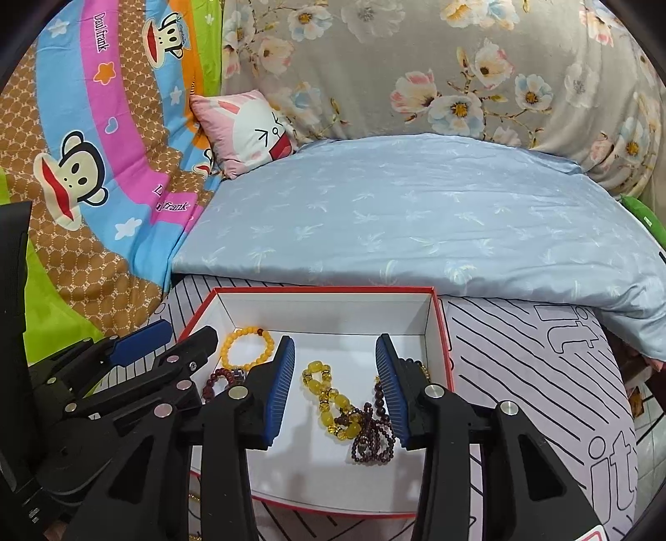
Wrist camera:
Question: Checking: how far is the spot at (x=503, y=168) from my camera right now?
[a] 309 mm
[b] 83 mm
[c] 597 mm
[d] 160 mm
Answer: [c] 597 mm

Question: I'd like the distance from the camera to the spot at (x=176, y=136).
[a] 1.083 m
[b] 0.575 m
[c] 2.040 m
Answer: [b] 0.575 m

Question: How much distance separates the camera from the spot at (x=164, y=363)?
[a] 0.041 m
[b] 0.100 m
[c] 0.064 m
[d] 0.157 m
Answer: [b] 0.100 m

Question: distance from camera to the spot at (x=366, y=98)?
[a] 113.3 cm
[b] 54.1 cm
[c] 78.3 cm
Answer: [c] 78.3 cm

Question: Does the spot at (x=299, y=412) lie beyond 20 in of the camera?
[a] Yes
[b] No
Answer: [b] No

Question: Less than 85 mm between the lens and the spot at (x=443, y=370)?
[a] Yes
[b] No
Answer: [b] No

